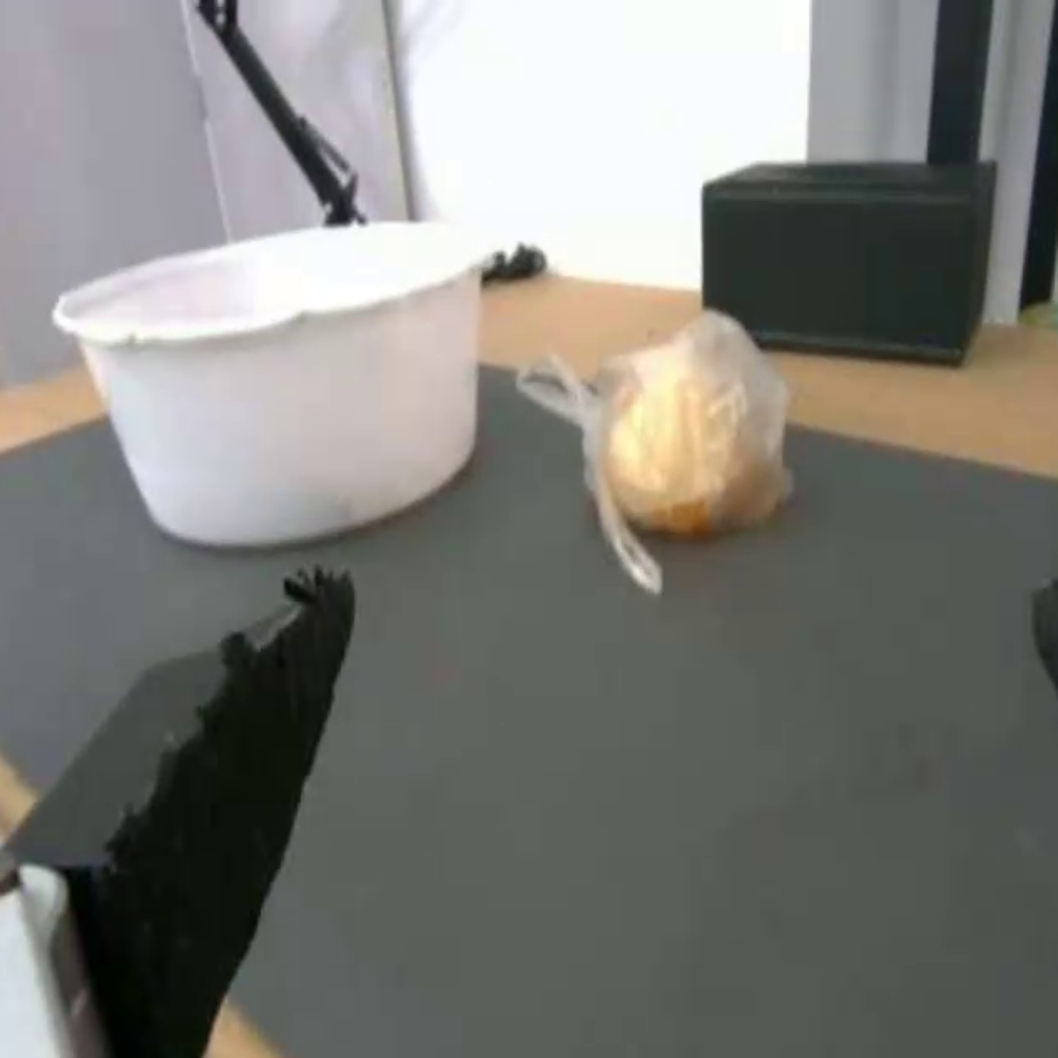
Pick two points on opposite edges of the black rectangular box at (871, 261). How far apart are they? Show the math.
Physical size ≈ 20.8 cm
Edge pixels: (703, 259), (987, 264)
Size in the image = √((987 − 703)² + (264 − 259)²) = 284 px
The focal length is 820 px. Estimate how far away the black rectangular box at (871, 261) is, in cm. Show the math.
Distance = focal length × physical size / size in the image = 820 × 20.8 / 284 = 60.1 cm
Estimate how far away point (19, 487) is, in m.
0.529
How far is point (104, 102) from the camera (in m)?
1.069
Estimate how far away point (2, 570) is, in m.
0.449
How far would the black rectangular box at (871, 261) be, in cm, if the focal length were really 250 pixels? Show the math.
Distance = focal length × physical size / size in the image = 250 × 20.8 / 284 = 18.3 cm
